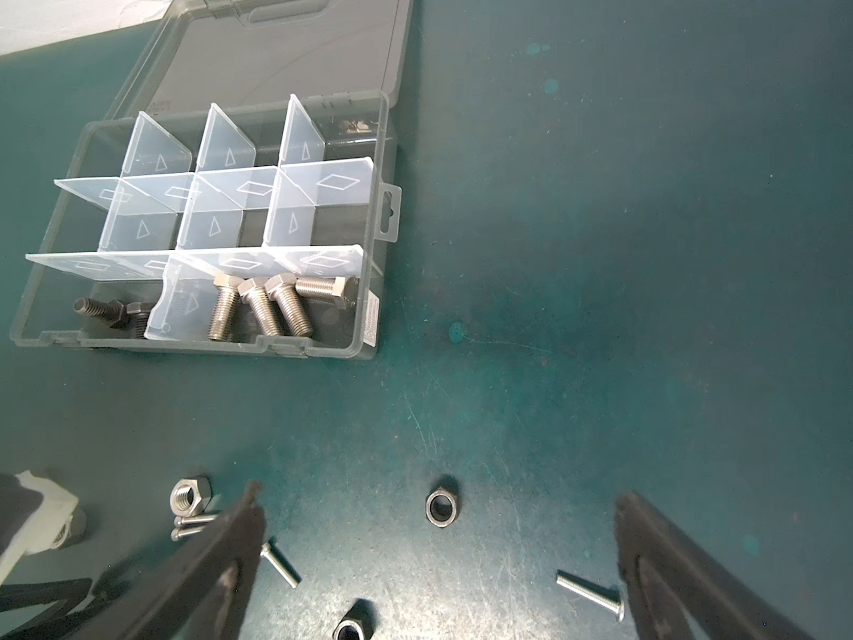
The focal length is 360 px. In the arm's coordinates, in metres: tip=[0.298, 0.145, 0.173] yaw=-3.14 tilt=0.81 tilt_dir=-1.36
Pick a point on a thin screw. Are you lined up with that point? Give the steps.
Thin screw: pixel (608, 603)
Going straight down, the gripper lands at: (482, 464)
Gap right in the image: about 0.070 m
Gap up in the image: about -0.071 m
Image right, in the arm's axes = (cos(yaw), sin(yaw)) = (cos(-3.14), sin(-3.14)) = (-1.000, -0.002)
Image up, in the arm's axes = (-sin(yaw), cos(yaw)) = (0.002, -1.000)
Move = gap right * image right + gap up * image up = 0.070 * (-1.000, -0.002) + (-0.071) * (0.002, -1.000) = (-0.070, 0.071) m
Goal = tip + move = (0.298, 0.145) + (-0.070, 0.071) = (0.228, 0.216) m
Length of the move = sqrt((-0.070)^2 + 0.071^2) = 0.100 m
Lined up (within 0.02 m)? 0.100 >= 0.02, so no
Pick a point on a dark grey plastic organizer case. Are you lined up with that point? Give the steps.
Dark grey plastic organizer case: pixel (241, 190)
Going straight down, the gripper lands at: (482, 464)
Gap right in the image: about -0.191 m
Gap up in the image: about 0.204 m
Image right, in the arm's axes = (cos(yaw), sin(yaw)) = (cos(-3.14), sin(-3.14)) = (-1.000, -0.002)
Image up, in the arm's axes = (-sin(yaw), cos(yaw)) = (0.002, -1.000)
Move = gap right * image right + gap up * image up = -0.191 * (-1.000, -0.002) + 0.204 * (0.002, -1.000) = (0.191, -0.204) m
Goal = tip + move = (0.298, 0.145) + (0.191, -0.204) = (0.489, -0.059) m
Length of the move = sqrt(0.191^2 + (-0.204)^2) = 0.279 m
Lined up (within 0.02 m)? 0.279 >= 0.02, so no
